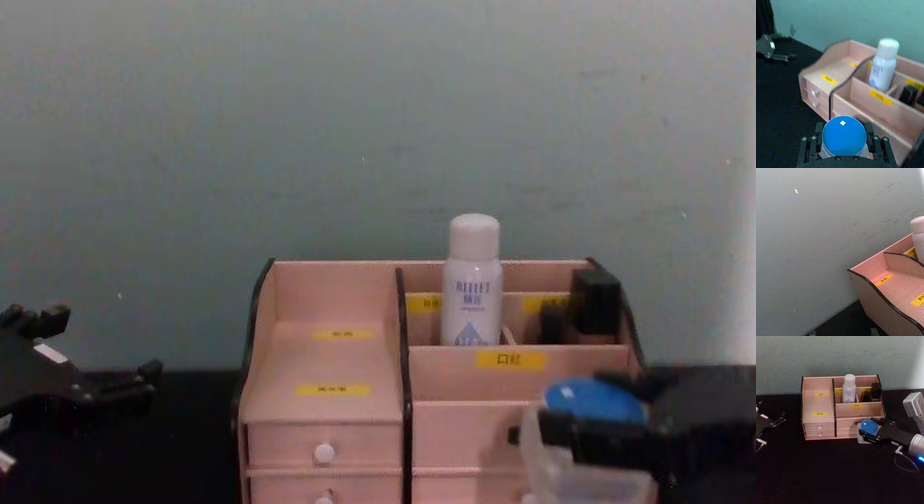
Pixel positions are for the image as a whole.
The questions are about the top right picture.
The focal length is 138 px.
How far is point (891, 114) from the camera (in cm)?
26.2
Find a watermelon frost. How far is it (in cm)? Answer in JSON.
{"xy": [844, 136], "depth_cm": 14.6}
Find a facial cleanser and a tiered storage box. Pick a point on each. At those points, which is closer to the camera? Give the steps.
Facial cleanser: pixel (883, 64), depth ≈ 24.9 cm
Tiered storage box: pixel (841, 69), depth ≈ 37.5 cm
Comparison: 24.9 < 37.5
Closer: facial cleanser
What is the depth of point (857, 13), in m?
0.460
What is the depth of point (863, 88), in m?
0.288
